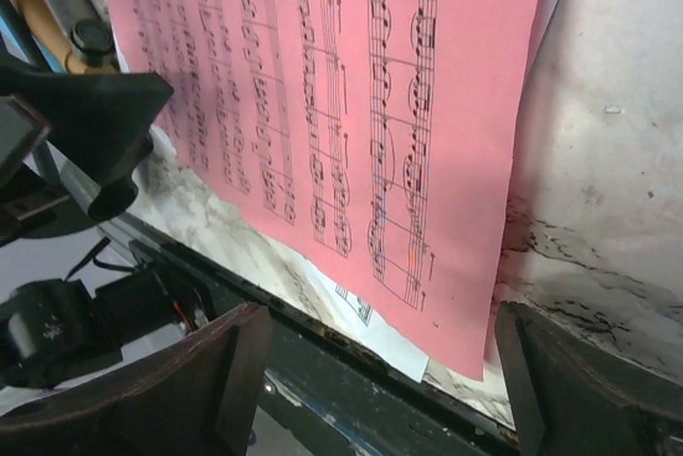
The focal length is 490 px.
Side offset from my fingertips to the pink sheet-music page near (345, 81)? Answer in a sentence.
The side-to-side move that centers the gripper on the pink sheet-music page near (345, 81) is 1.4 centimetres to the left.
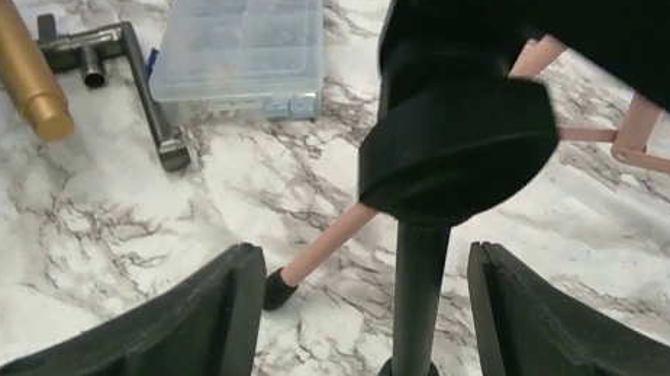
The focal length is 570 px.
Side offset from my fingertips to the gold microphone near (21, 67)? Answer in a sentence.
The side-to-side move that centers the gripper on the gold microphone near (21, 67) is 25.0 centimetres to the left.
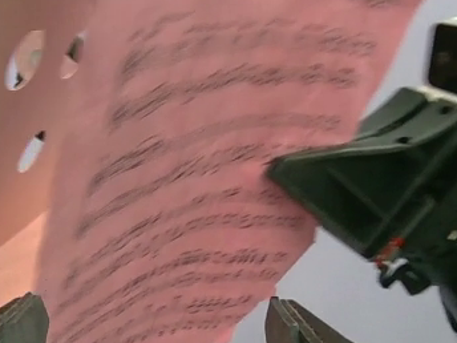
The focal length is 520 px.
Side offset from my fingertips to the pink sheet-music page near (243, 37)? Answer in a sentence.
The side-to-side move that centers the gripper on the pink sheet-music page near (243, 37) is 3.3 centimetres to the right.
